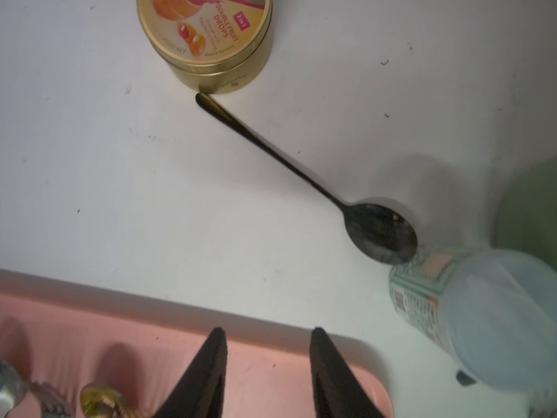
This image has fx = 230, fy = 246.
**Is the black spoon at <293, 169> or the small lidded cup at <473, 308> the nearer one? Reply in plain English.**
That's the small lidded cup.

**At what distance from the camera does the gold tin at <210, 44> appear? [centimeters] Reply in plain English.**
Somewhere near 16.4 centimetres.

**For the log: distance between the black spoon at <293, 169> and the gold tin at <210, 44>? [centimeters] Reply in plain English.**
Somewhere around 10.5 centimetres.

